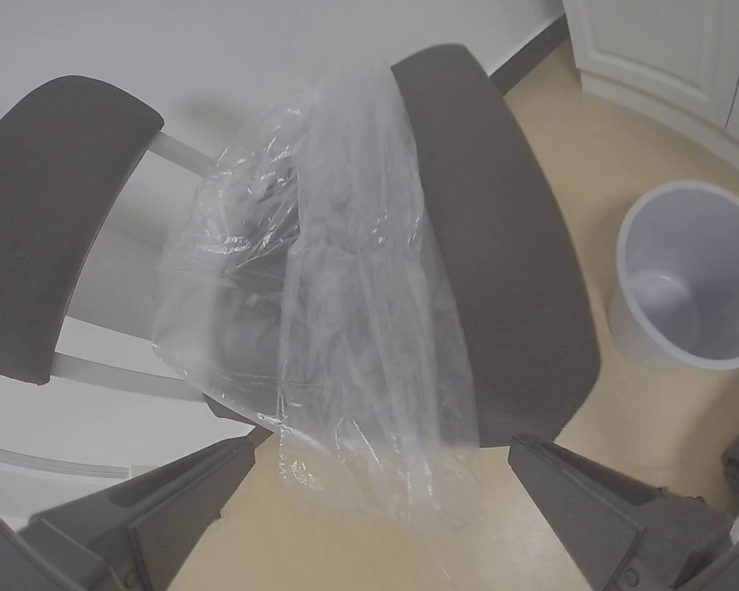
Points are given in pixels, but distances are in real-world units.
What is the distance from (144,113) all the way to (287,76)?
0.30m

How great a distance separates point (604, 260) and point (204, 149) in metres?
0.83

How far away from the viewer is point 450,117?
196mm

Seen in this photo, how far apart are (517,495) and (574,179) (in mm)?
674

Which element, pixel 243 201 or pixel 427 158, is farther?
pixel 243 201

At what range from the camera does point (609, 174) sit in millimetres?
479

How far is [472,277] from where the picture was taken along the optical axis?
0.15m

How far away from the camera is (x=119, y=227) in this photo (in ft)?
1.61

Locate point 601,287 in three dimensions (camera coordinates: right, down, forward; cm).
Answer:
(43.9, -1.6, 44.1)

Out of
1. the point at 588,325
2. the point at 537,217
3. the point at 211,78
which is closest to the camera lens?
the point at 588,325

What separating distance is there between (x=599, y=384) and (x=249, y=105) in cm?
84.8

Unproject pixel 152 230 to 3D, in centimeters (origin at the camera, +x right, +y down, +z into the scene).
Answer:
(-49.4, -14.9, 54.0)

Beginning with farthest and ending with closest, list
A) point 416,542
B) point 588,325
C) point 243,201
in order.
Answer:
point 416,542 > point 243,201 > point 588,325

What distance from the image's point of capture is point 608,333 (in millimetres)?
411

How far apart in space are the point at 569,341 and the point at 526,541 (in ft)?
1.76

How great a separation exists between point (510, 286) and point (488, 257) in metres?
0.02

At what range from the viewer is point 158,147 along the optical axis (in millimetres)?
335

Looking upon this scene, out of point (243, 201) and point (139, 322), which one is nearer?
point (243, 201)

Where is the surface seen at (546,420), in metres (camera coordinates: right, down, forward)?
(0.077, 0.054, 0.103)

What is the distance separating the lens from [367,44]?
491mm

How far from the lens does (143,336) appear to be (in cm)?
41.0

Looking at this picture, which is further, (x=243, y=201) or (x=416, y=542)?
(x=416, y=542)

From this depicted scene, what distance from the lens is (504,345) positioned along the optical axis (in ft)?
0.41
